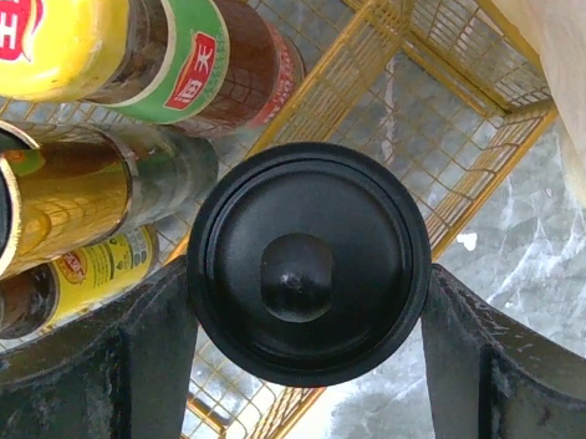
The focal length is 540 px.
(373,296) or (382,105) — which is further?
(382,105)

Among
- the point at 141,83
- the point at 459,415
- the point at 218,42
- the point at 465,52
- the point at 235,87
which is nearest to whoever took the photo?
the point at 459,415

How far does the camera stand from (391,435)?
1.097 ft

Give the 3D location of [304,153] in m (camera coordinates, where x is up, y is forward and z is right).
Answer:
(0.016, 0.134, 0.003)

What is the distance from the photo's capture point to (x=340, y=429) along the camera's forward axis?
339 millimetres

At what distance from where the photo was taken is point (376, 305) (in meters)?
0.134

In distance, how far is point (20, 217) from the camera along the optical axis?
0.124m

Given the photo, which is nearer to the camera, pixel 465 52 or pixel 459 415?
pixel 459 415

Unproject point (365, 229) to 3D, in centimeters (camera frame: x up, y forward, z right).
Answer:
(-0.2, 13.3, 1.8)

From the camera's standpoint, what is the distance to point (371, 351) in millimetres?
136

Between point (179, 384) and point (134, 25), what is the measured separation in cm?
8.0

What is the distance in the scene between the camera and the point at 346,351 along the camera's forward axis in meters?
0.138

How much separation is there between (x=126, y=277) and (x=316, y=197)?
0.503 ft

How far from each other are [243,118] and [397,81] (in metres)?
0.141

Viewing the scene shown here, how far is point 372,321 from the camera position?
13.6cm

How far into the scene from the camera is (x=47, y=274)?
0.200 m

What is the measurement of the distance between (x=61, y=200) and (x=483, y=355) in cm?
11.0

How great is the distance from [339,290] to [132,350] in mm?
55

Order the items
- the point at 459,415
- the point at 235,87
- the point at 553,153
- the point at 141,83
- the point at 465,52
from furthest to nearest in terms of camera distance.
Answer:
the point at 553,153 > the point at 465,52 > the point at 235,87 > the point at 141,83 > the point at 459,415

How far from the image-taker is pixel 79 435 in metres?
0.079

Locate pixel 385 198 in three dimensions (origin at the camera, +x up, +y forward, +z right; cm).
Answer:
(0.5, 13.3, 2.3)

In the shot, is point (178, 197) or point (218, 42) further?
point (178, 197)
